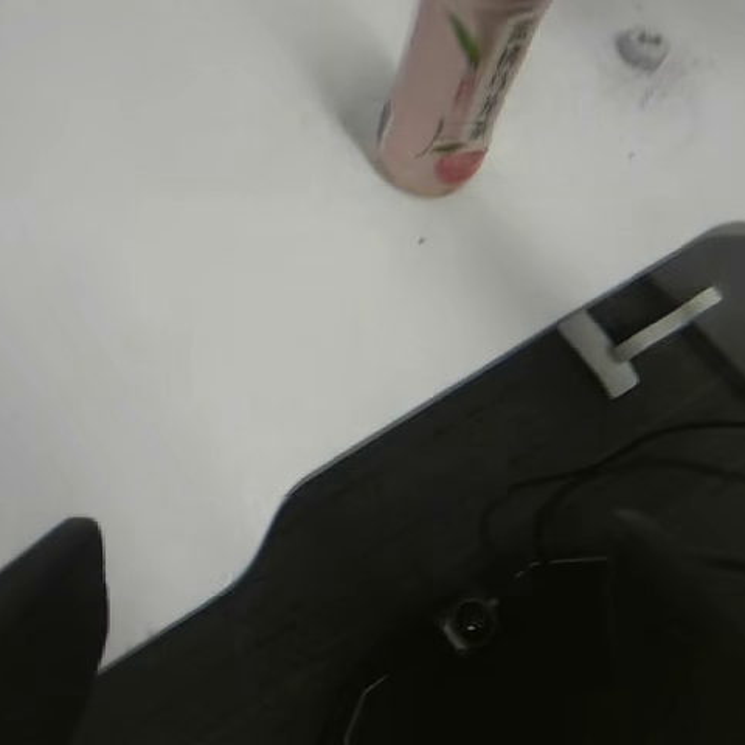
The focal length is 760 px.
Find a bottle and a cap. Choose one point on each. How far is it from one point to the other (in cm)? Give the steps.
Bottle: at (458, 93), depth ≈ 37.9 cm
Cap: at (640, 47), depth ≈ 52.9 cm
Difference across the image ≈ 16.9 cm
Depth difference = 52.9 − 37.9 = 15.0 cm
Total distance = √(difference across the image² + depth difference²) = √(16.9² + 15.0²) = 22.6 cm
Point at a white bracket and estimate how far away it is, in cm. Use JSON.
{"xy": [606, 360], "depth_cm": 141.5}
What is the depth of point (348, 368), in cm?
40.0
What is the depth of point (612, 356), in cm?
141.8
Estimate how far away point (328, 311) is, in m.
0.413
